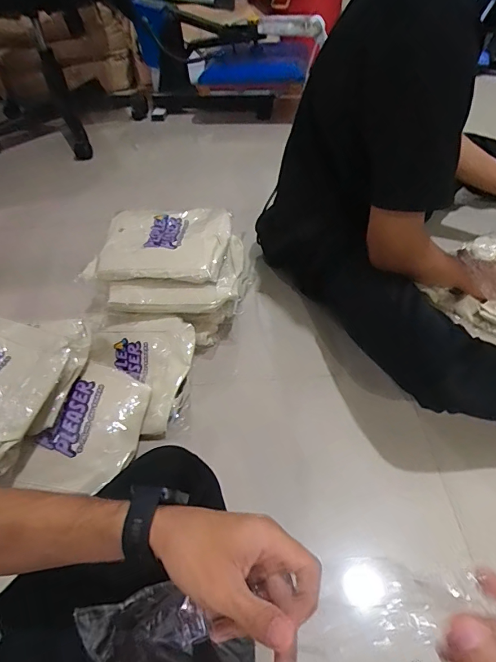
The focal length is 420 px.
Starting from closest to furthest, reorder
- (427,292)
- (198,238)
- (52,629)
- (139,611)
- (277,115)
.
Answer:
(139,611) < (52,629) < (198,238) < (427,292) < (277,115)

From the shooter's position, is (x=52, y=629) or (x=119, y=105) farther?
(x=119, y=105)

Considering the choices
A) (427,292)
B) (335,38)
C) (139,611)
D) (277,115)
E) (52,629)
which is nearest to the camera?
(139,611)

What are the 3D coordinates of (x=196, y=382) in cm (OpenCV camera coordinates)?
(-9.9, 9.9, 82.0)

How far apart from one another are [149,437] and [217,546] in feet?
1.487

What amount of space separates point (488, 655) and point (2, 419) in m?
0.590

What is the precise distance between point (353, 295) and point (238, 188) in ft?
2.357

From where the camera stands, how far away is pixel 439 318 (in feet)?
2.153

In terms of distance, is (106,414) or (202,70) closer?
(106,414)

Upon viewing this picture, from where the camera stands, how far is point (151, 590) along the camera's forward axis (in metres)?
0.348

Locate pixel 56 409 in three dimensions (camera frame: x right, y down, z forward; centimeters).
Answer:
(-29.7, 12.2, 65.5)

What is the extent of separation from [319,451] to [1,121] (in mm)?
2049

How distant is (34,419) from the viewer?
23.78 inches

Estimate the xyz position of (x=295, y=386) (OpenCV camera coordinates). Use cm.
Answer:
(8.8, 10.4, 79.6)

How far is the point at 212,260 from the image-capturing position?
0.803 metres

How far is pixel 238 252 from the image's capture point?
888 millimetres

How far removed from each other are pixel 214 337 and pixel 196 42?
4.508 ft

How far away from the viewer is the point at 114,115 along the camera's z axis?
1827 mm

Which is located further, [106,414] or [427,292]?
[427,292]

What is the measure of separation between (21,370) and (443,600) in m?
0.598

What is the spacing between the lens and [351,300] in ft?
2.754

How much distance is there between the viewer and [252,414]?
767 mm

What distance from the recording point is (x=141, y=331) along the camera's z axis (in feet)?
2.700
